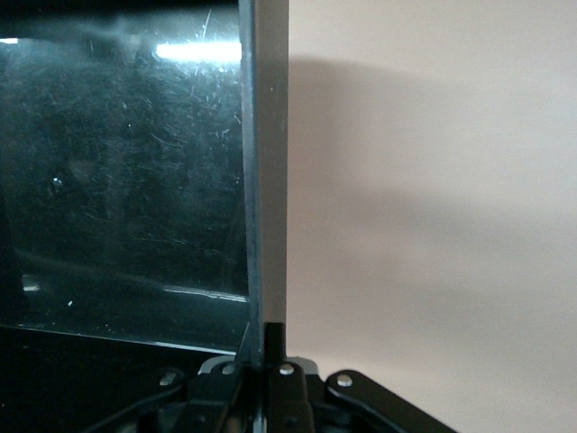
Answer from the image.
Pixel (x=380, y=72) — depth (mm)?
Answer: 277 mm.
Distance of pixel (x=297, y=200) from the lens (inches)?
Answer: 12.3 in.
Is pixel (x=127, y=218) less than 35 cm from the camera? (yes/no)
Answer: Yes.
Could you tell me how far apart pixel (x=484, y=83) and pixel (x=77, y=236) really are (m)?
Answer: 0.317 m.
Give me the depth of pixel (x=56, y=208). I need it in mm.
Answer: 222 mm.
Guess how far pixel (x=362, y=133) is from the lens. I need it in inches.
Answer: 11.4 in.
